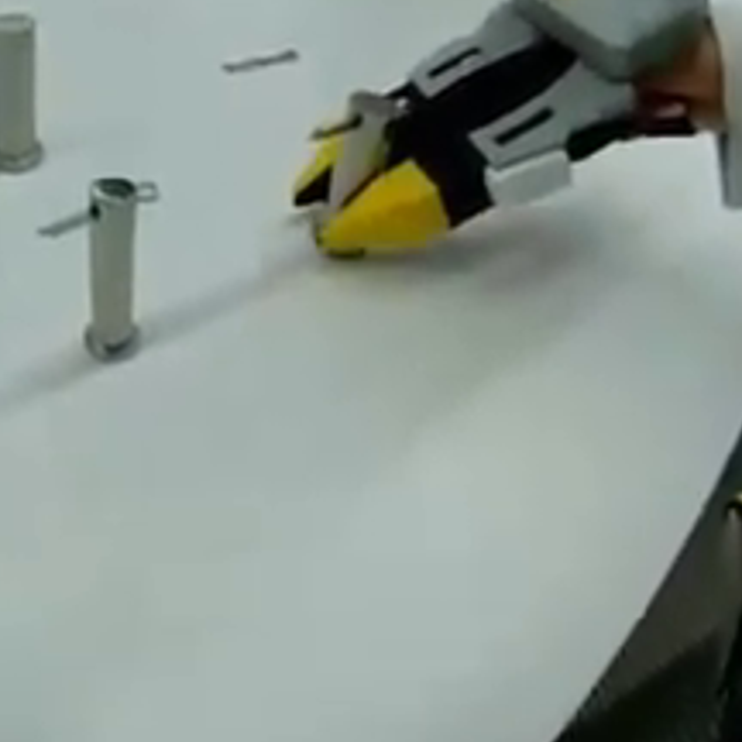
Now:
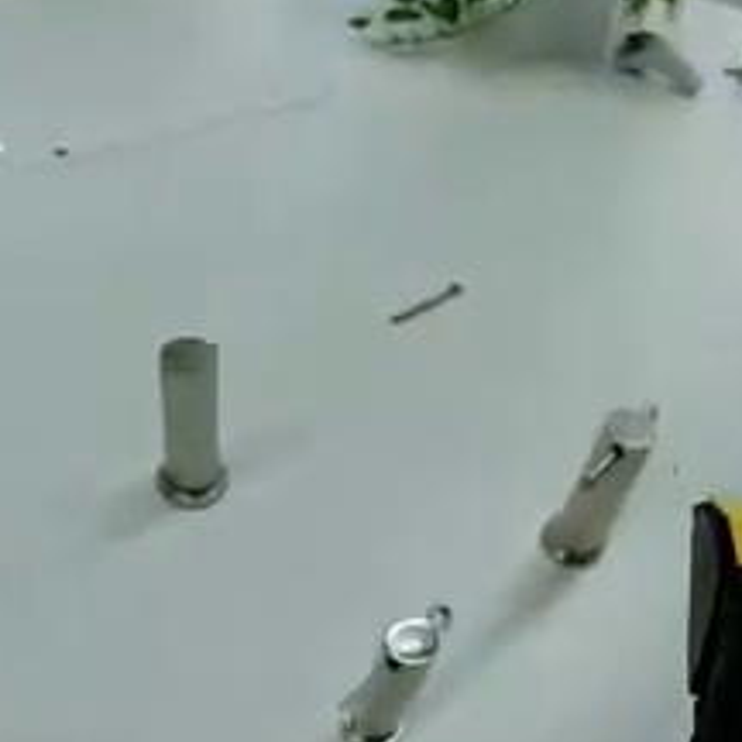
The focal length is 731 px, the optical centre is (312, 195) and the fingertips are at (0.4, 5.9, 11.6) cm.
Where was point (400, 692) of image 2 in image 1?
[115, 259]
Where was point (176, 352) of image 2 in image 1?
[3, 29]
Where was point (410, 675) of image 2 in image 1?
[113, 223]
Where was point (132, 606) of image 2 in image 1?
out of view
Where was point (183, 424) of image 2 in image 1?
[5, 96]
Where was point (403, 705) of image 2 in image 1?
[125, 289]
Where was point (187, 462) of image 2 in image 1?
[6, 131]
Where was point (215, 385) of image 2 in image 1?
[33, 59]
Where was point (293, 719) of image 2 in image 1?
[47, 325]
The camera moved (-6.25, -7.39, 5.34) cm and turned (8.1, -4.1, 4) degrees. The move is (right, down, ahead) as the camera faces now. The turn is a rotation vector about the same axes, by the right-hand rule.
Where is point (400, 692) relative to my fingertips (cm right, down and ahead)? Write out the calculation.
Same point in image 1: (115, 259)
Lens distortion: too large to triangulate
Estimated depth ~ 15.3 cm
Right of the camera ~ 2.2 cm
Down from the camera ~ 12.6 cm
From the fingertips = (right, down, depth) - fingertips = (2.2, 12.6, 15.3) - (0.4, 5.9, 11.6) = (1.8, 6.7, 3.7) cm
Between the fingers? no
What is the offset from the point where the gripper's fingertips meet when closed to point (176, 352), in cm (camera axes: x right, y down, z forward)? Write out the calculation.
Same point in image 1: (3, 29)
Lens distortion: too large to triangulate
Estimated depth ~ 23.0 cm
Right of the camera ~ -4.4 cm
Down from the camera ~ 5.1 cm
From the fingertips = (right, down, depth) - fingertips = (-4.4, 5.1, 23.0) - (0.4, 5.9, 11.6) = (-4.8, -0.8, 11.4) cm
Between the fingers? no
